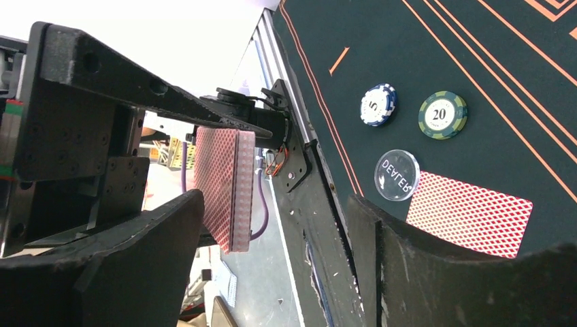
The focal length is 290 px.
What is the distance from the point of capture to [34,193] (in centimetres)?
13.1

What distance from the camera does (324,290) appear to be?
36.5cm

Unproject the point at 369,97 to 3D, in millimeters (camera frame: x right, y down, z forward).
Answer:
(90, -69, 310)

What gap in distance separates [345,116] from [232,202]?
0.831 ft

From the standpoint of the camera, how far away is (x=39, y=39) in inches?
4.11

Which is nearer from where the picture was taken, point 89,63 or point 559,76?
point 89,63

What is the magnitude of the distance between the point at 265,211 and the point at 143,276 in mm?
395

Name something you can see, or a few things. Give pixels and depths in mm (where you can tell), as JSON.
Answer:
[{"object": "deck", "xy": [224, 191], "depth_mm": 151}, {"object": "green chip", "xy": [443, 114], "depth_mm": 243}, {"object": "single card", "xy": [469, 215], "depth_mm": 224}, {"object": "blue-white chip", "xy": [377, 104], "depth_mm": 300}, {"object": "clear dealer button", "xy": [397, 175]}]

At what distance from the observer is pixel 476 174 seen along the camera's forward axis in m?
0.223

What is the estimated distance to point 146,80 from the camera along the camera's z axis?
0.451 feet

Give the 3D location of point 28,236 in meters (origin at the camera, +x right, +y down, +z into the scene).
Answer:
(-0.113, 0.033, 0.127)

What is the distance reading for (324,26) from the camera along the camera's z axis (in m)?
0.421

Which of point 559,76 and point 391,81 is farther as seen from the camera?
point 391,81

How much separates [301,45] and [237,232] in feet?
1.312

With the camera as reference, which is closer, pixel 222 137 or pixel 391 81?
pixel 222 137

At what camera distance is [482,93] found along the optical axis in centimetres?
22.5

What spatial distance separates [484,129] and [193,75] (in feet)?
2.199

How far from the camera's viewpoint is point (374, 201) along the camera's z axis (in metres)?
0.309
